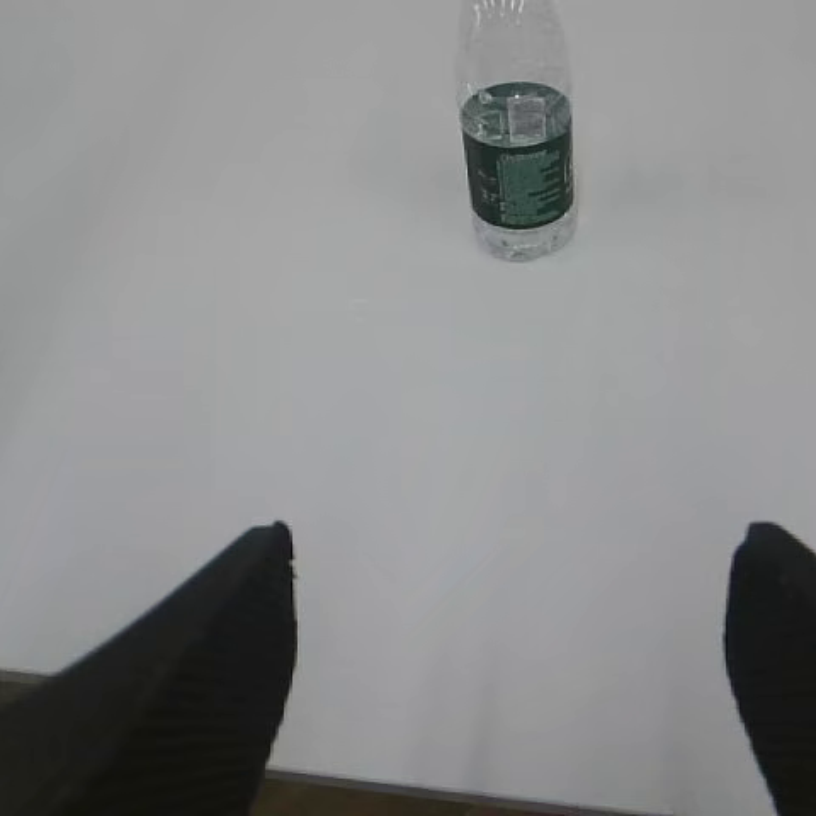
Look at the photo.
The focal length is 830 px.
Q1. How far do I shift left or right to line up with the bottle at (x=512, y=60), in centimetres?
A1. right 1.0 centimeters

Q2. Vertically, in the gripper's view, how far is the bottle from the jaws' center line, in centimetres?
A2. up 4.6 centimeters

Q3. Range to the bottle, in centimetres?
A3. ~40.0 centimeters

